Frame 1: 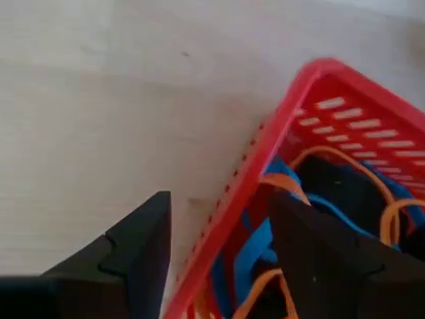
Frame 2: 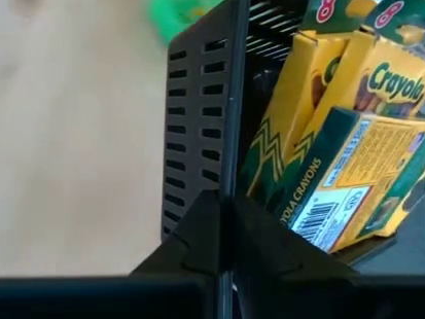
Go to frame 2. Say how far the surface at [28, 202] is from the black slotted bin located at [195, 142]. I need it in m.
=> Approx. 0.260 m.
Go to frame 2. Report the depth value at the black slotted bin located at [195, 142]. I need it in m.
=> Approx. 0.126 m.
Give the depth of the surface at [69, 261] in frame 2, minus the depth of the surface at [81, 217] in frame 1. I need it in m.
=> 0.184 m.
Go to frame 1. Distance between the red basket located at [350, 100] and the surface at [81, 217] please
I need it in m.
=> Approx. 0.114 m.
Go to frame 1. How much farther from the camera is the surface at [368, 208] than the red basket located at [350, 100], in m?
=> Approx. 0.032 m.
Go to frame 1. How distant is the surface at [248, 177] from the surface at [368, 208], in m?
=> Approx. 0.066 m.
